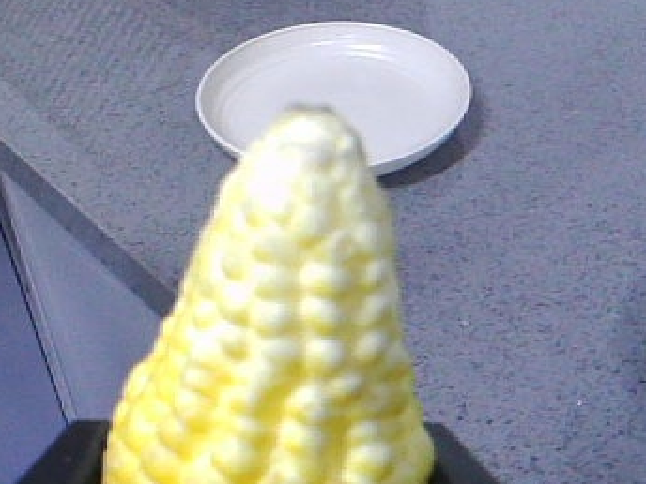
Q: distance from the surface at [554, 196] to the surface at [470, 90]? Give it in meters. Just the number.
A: 0.110
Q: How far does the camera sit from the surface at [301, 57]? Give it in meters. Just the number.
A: 0.779
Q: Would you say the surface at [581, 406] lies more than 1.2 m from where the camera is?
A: no
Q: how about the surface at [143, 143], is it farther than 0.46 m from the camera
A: yes
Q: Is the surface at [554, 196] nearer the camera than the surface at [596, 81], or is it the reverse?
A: surface at [554, 196]
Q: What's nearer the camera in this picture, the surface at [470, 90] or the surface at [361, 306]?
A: surface at [361, 306]
